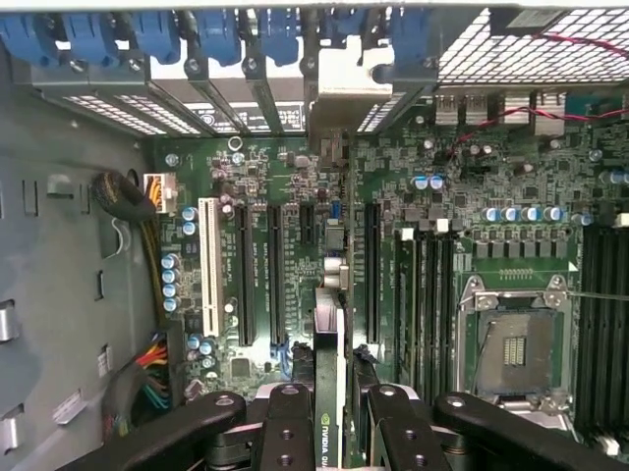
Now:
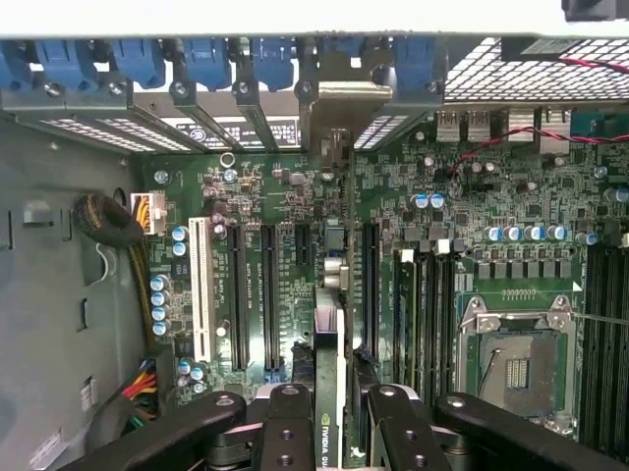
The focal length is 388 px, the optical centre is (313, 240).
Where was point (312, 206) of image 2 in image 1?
[316, 188]
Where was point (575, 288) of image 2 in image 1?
[571, 268]
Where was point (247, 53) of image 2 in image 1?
[255, 32]
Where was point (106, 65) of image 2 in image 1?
[126, 43]
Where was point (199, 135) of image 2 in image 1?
[208, 120]
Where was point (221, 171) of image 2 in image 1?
[229, 154]
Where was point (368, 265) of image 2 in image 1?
[369, 245]
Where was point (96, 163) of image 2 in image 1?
[112, 143]
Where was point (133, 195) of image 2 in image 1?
[145, 176]
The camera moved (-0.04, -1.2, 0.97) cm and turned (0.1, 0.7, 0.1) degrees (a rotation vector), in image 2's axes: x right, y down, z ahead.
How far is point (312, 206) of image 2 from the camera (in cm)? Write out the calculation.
Same point in image 1: (316, 188)
Lens distortion: small
Without the rotation = (316, 188) rotated by (-0.1, -0.7, -0.1) degrees = (311, 189)
Parallax in y = 189 - 206 = -17 px
Pixels from centre = 189 - 240 = -51 px
Depth = (focal length * move down - pixels from centre * move ahead) / parallax = (388 * (-1.2) - (-51) * 0.97) / (-17) = (-465.6 - (-49.47)) / (-17) = -416.13 / (-17) = 24.5 cm
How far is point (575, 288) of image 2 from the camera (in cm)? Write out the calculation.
Same point in image 1: (571, 268)
Lens distortion: small
Without the rotation = (571, 268) rotated by (-0.1, -0.7, -0.1) degrees = (564, 268)
Parallax in y = 268 - 288 = -20 px
Pixels from centre = 268 - 240 = 28 px
Depth = (focal length * move down - pixels from centre * move ahead) / parallax = (388 * (-1.2) - 28 * 0.97) / (-20) = (-465.6 - 27.16) / (-20) = -492.76 / (-20) = 24.6 cm
